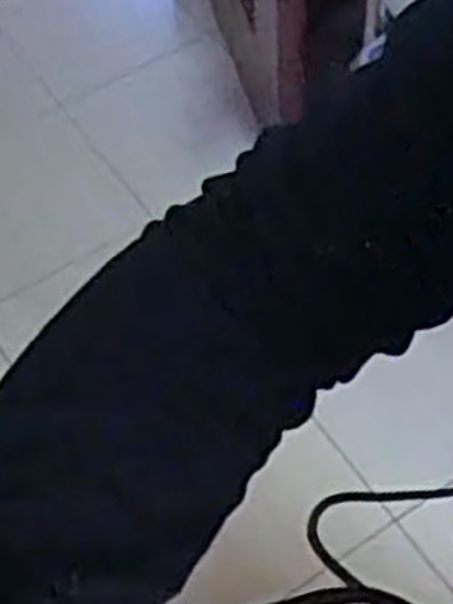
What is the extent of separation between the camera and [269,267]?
33.6 centimetres

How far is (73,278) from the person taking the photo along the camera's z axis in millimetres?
1863

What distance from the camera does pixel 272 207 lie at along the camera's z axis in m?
0.329

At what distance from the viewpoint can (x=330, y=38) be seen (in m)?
1.588

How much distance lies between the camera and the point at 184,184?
7.139ft
